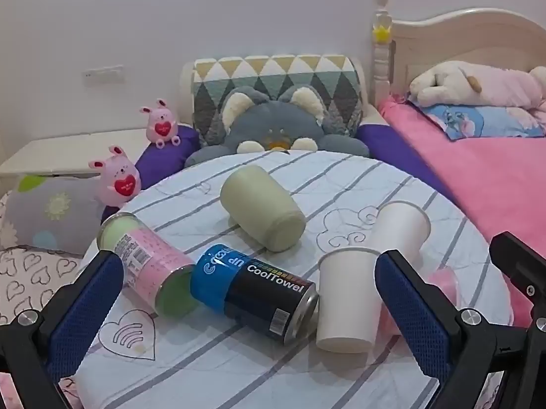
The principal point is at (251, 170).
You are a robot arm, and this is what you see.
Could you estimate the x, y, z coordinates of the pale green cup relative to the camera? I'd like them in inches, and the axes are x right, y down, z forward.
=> (0.7, 2.0, 14.1)
